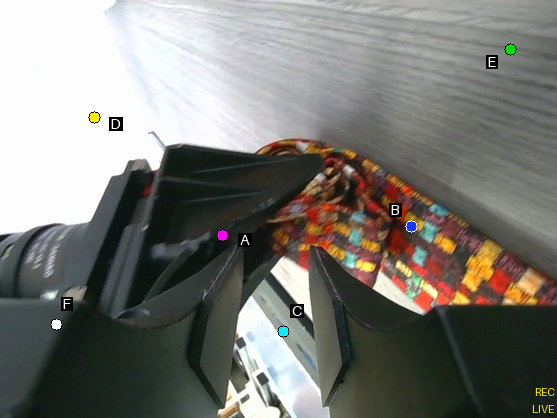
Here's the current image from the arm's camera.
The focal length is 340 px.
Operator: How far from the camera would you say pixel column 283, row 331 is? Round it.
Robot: Approx. 45cm.
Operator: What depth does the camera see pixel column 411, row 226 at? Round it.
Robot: Approx. 15cm.
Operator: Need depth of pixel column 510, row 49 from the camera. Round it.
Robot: Approx. 9cm.
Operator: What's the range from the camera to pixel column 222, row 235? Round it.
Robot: Approx. 15cm.
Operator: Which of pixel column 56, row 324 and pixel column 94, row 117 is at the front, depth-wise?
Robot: Pixel column 56, row 324.
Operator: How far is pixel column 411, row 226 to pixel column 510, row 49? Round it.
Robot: Approx. 8cm.
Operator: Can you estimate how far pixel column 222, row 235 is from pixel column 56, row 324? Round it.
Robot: Approx. 11cm.
